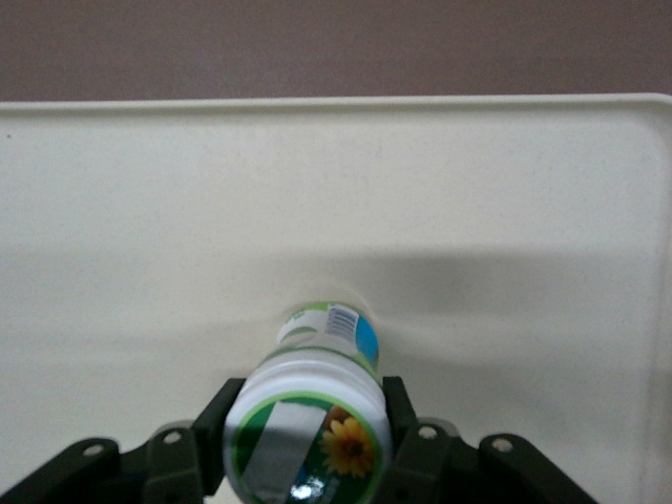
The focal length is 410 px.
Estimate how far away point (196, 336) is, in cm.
20.9
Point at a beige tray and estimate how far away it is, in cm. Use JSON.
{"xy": [471, 210], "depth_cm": 19.6}
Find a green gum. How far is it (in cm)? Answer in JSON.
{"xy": [316, 414], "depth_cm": 11.9}
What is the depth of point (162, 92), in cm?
19.4
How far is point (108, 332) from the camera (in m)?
0.210
